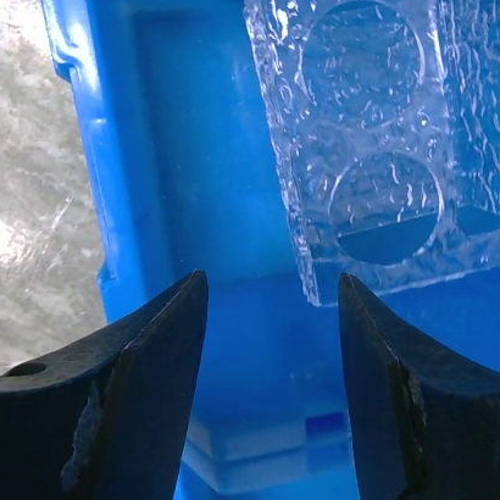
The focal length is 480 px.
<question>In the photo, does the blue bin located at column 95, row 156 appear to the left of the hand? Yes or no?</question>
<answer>yes</answer>
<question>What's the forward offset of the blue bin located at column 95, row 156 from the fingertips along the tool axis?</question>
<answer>About 0.041 meters, forward only.</answer>
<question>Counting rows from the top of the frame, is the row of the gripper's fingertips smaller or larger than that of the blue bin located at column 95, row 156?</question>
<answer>The row number is larger for the gripper's fingertips.</answer>
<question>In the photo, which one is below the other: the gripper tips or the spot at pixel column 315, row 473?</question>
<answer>In the photo, the spot at pixel column 315, row 473 is below the gripper tips.</answer>
